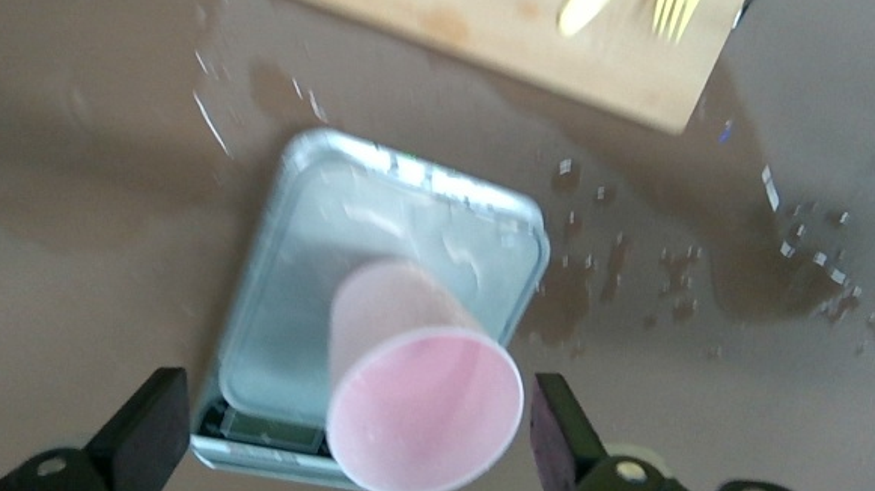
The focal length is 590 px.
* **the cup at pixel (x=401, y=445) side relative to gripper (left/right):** right
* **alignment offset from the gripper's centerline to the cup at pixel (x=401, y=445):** 12mm right, 55mm down
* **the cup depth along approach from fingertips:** 77mm
